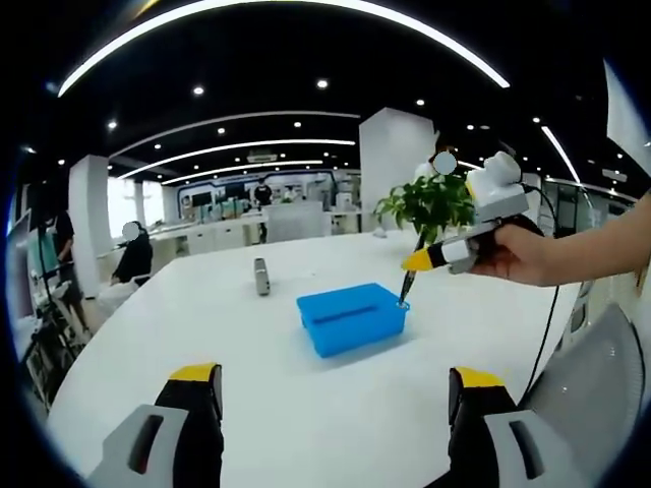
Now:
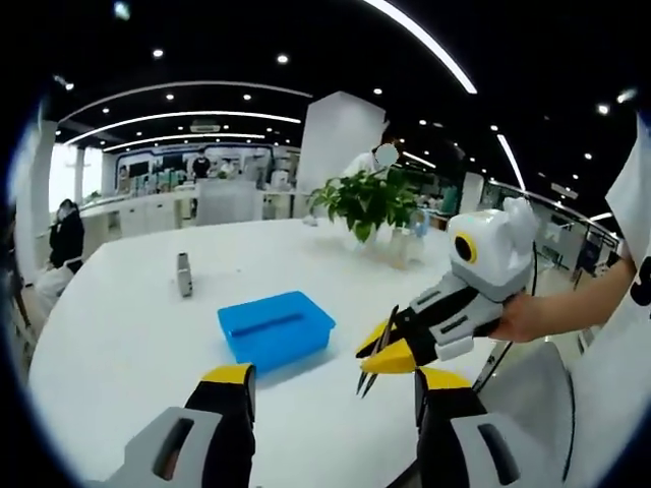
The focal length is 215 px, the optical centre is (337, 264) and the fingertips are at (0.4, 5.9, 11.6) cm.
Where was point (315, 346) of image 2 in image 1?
[392, 330]
